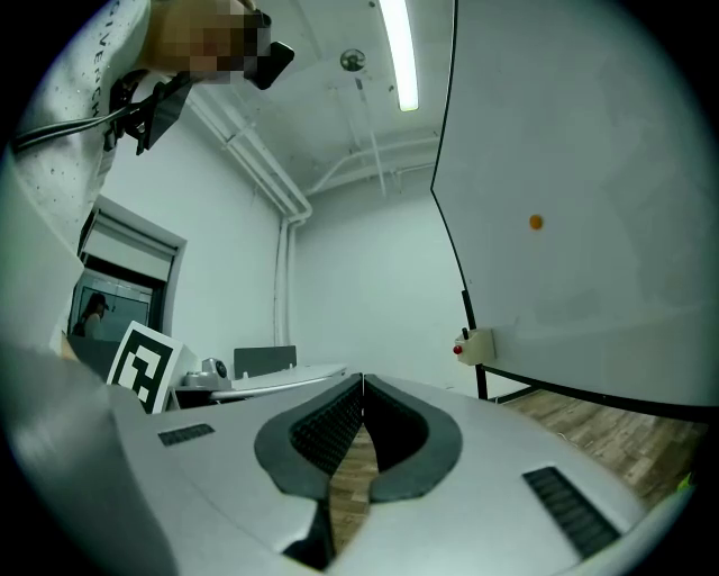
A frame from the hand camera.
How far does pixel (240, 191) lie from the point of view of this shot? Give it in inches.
63.3 inches from the camera.

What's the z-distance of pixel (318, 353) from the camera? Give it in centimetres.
The depth is 207.7 centimetres.

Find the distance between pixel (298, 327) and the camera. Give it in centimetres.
Depth: 220.0 centimetres.

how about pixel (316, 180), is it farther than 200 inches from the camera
no

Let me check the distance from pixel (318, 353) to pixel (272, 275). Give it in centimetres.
About 116.5 centimetres apart.

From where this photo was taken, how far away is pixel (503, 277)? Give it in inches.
Depth: 16.2 inches.

